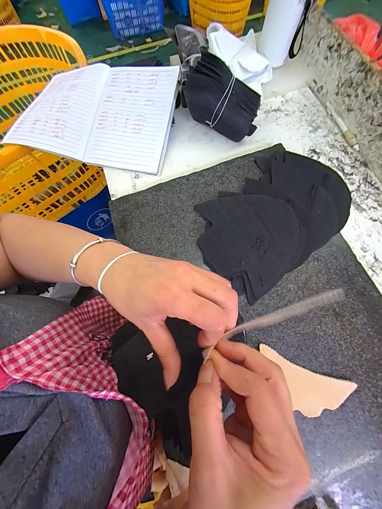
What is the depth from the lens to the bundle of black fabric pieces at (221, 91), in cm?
35.9
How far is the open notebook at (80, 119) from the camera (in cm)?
39.5
